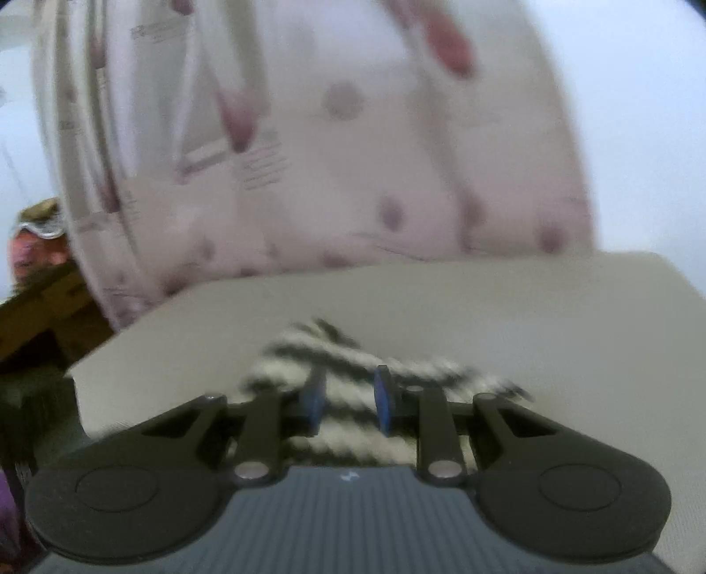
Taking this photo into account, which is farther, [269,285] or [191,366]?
[269,285]

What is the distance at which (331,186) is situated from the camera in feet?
1.984

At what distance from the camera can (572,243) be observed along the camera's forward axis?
483mm

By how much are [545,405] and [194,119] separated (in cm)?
86.8

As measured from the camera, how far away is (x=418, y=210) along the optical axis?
0.571 meters

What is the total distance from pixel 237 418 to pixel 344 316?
0.412 m

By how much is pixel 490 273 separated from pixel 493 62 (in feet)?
1.177

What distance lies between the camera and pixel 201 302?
71.9 cm

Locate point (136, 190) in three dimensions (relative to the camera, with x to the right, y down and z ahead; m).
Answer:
(-0.589, -0.299, 0.736)

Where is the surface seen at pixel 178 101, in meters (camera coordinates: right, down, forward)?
(-0.428, -0.494, 0.631)

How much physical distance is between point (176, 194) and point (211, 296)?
294 mm

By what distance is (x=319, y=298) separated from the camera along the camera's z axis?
574 millimetres

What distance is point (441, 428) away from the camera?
72 millimetres

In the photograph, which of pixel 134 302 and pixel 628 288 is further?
pixel 134 302

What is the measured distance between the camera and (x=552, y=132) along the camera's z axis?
16.11 inches

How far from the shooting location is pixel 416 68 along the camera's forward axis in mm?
441

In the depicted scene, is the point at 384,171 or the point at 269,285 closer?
the point at 384,171
